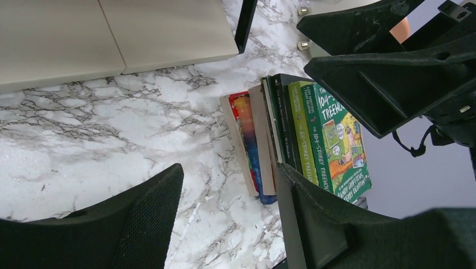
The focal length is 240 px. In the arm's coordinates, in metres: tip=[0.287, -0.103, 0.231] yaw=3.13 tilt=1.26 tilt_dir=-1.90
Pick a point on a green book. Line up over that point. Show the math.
Green book: at (308, 165)
Where the gripper would land: (109, 184)
Offset right in the picture ≈ 0.240 m
Offset up in the picture ≈ 0.033 m
Picture right, in the arm's axes = (cos(yaw), sin(yaw)) = (cos(3.13), sin(3.13)) = (-1.000, 0.012)
Picture up, in the arm's axes = (-sin(yaw), cos(yaw)) = (-0.012, -1.000)
Move = offset right × picture right + offset up × picture up = 0.240 × (-1.000, 0.012) + 0.033 × (-0.012, -1.000) = (-0.240, -0.030) m
Goal = tip + move = (0.287, -0.103) + (-0.240, -0.030) = (0.047, -0.133) m
Distance to move = √((-0.240)² + (-0.030)²) = 0.242 m
Already lined up (within 0.02 m)? 0.242 ≥ 0.02, so no
